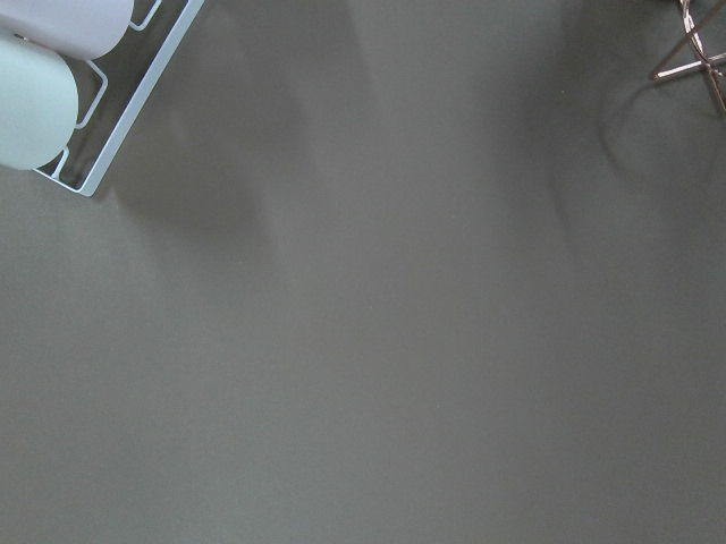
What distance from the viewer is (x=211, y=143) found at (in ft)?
1.295

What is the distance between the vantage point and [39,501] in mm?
382

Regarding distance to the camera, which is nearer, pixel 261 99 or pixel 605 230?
pixel 605 230

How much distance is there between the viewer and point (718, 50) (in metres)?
0.367

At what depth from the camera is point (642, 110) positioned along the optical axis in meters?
0.368

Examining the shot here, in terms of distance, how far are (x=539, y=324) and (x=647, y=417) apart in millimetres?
92

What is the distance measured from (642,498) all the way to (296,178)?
1.052 feet

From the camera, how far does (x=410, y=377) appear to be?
366mm

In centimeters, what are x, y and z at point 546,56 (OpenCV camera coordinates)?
(13.1, -15.7, 37.7)

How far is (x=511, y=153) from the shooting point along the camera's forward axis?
0.373 m

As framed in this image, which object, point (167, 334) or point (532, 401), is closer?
point (532, 401)

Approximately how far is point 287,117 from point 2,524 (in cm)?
36.5

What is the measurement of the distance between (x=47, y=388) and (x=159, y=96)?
0.234 m

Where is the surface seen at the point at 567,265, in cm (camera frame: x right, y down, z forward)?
(14.0, -0.6, 36.3)

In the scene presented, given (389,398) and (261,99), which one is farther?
(261,99)

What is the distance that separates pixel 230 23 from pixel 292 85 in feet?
0.232

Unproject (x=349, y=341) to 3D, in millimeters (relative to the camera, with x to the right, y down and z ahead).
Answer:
(-10, 47, 372)

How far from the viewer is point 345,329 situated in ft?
1.223

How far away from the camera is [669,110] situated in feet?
1.201

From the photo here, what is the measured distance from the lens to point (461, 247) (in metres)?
0.371

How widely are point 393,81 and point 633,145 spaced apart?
0.574 feet
